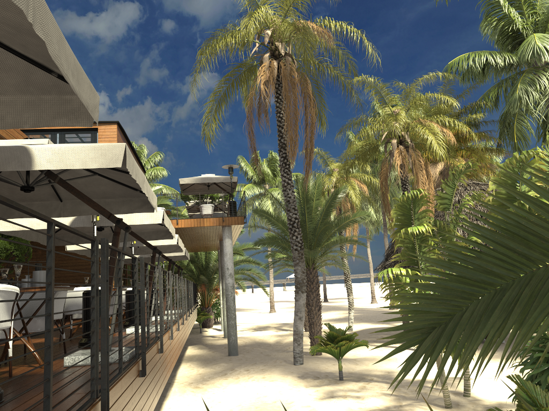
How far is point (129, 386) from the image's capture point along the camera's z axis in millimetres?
3988

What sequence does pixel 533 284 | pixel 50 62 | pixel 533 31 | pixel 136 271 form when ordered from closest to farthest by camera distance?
pixel 533 284 → pixel 50 62 → pixel 136 271 → pixel 533 31

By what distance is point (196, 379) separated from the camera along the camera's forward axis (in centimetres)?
1325

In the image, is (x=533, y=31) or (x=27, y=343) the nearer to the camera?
(x=27, y=343)

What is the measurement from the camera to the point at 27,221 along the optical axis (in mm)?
6963

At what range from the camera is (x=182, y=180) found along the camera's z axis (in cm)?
1935

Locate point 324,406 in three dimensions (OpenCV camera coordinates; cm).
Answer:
(96, 406, 915)

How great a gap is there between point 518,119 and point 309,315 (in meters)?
15.5

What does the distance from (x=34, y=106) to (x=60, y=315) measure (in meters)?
3.21

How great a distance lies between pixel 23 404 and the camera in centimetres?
293

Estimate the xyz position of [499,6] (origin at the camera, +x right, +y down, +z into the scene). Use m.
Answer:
(10.71, -9.05, 22.58)

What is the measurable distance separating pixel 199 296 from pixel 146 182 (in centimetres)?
2779

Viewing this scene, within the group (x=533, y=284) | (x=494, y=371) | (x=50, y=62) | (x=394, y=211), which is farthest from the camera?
(x=494, y=371)

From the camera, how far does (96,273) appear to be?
3086mm

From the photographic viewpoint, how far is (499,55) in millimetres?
22280

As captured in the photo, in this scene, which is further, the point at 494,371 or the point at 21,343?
the point at 494,371

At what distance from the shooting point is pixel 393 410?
8.78m

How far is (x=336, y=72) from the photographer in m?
16.2

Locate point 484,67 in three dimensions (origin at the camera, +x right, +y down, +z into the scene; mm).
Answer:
(10358, -6365, 23459)

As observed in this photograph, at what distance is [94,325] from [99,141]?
1597 cm

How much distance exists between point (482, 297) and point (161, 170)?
40.5 m

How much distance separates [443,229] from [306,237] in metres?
7.22
